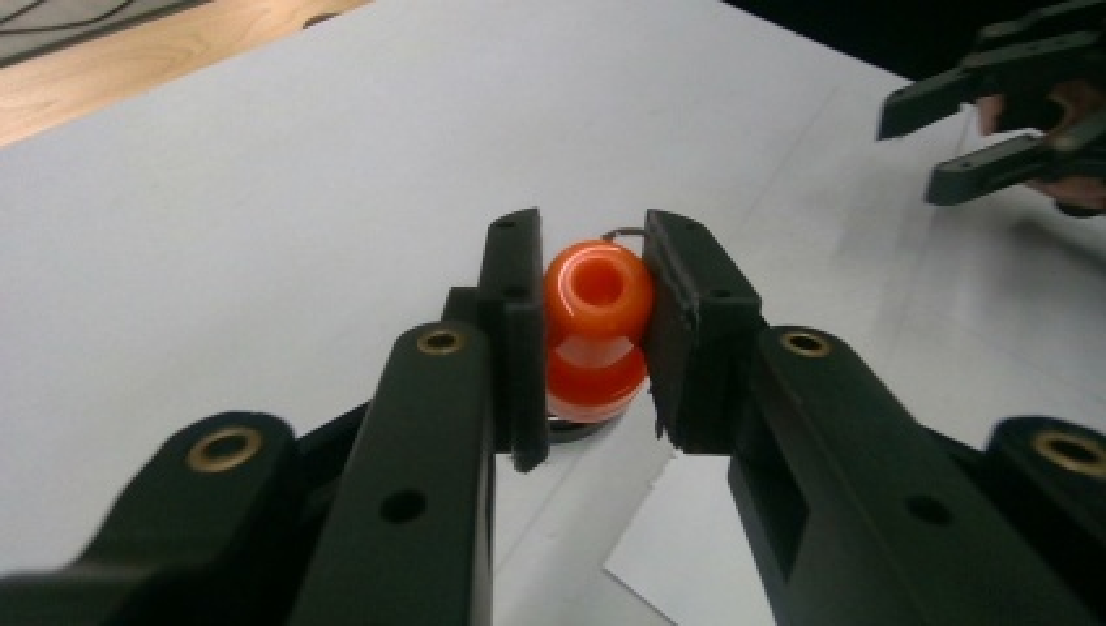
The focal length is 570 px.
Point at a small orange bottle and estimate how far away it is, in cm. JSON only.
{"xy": [596, 277], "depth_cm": 10.3}
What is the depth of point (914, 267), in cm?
30.8
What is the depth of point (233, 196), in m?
0.262
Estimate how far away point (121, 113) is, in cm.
28.2
